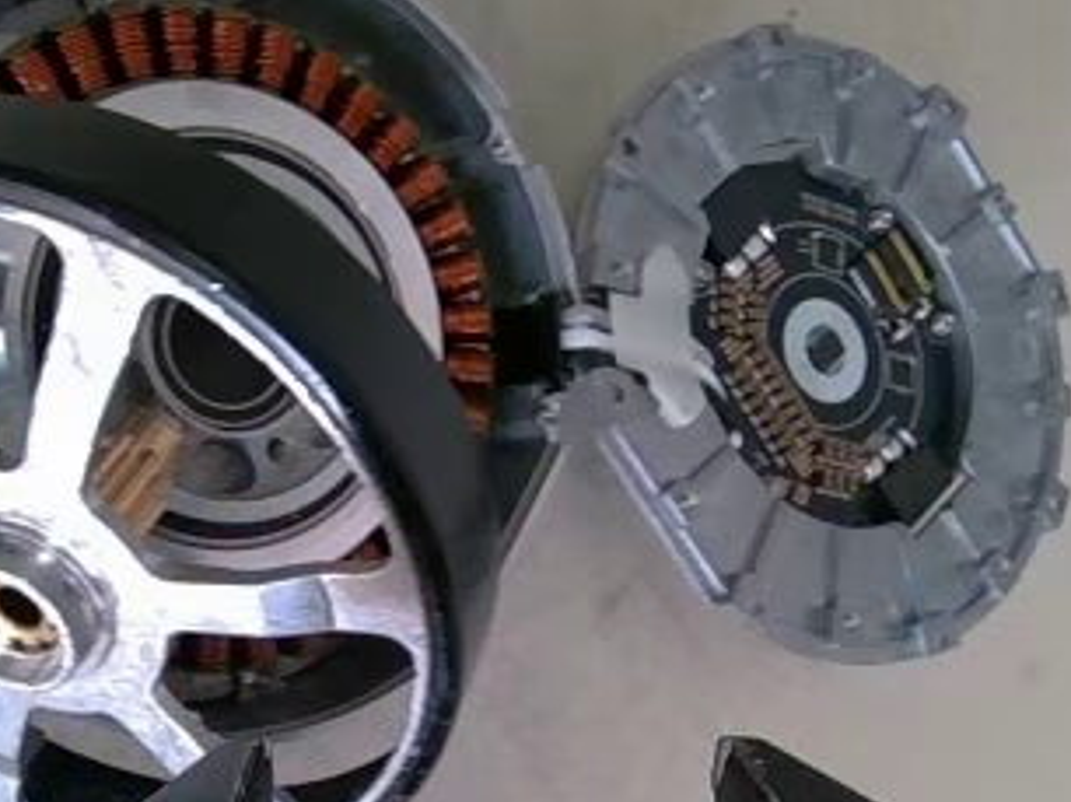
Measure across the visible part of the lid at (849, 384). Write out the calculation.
Real size ≈ 8.8 cm
Edges: (656, 81), (991, 607)
Size in the image = √((991 - 656)² + (607 - 81)²) = 624 px
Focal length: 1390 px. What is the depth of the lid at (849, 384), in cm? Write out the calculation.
Distance from the camera = focal length · real size / size in the image = 1390 · 8.8 / 624 = 19.6 cm
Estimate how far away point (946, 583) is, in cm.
19.6
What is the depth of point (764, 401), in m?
0.19
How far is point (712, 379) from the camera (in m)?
0.18
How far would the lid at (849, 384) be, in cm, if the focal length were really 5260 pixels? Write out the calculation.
Distance from the camera = focal length · real size / size in the image = 5260 · 8.8 / 624 = 74.2 cm
